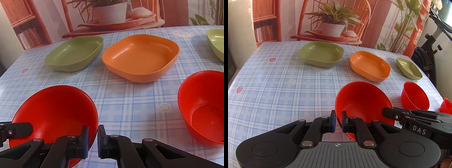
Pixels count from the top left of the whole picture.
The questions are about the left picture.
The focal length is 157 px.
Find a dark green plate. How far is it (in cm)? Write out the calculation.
Pixel: (75, 53)
Edges: (45, 64), (103, 45)
Size in the image = √((103 − 45)² + (64 − 45)²) = 61 px
Actual size ≈ 15.6 cm
Depth = focal length × actual size ÷ size in the image = 157 × 15.6 ÷ 61 = 40.2 cm
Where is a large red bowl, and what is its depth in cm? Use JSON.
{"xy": [58, 110], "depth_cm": 19.9}
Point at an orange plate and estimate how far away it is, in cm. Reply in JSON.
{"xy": [140, 57], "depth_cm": 33.0}
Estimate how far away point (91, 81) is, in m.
0.329
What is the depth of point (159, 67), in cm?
28.9
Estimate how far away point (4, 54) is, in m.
1.301
